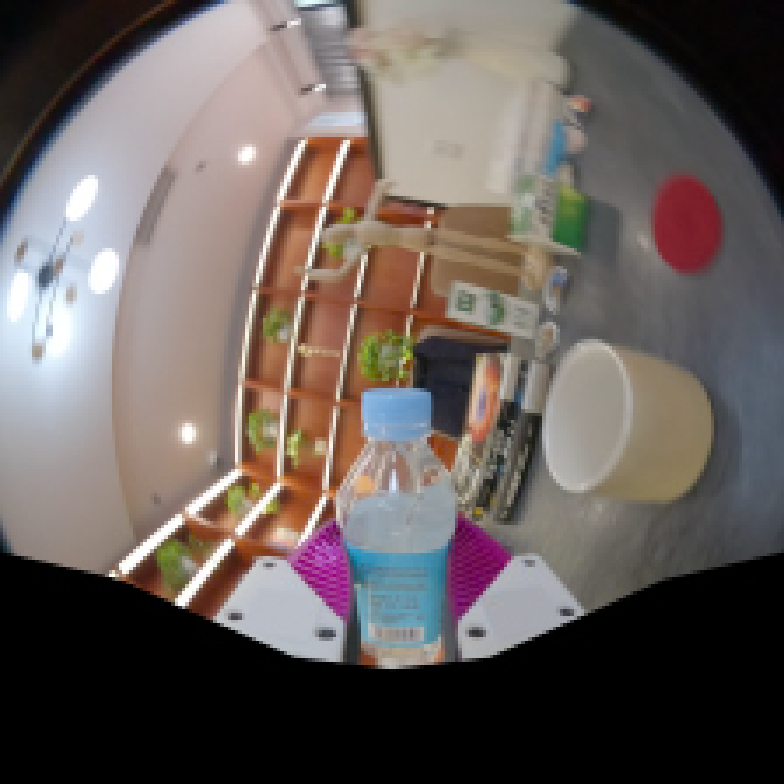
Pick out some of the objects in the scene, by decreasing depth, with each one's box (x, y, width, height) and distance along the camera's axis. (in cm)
- green potted plant: [287, 430, 39, 39], 250.0 cm
- green potted plant: [245, 410, 31, 45], 241.5 cm
- green potted plant: [262, 308, 28, 35], 230.1 cm
- green potted plant: [357, 329, 56, 53], 226.3 cm
- green potted plant: [228, 483, 34, 39], 211.2 cm
- green potted plant: [158, 539, 42, 56], 118.0 cm
- green and white box: [444, 280, 95, 60], 39.4 cm
- green and white box: [508, 175, 80, 81], 26.5 cm

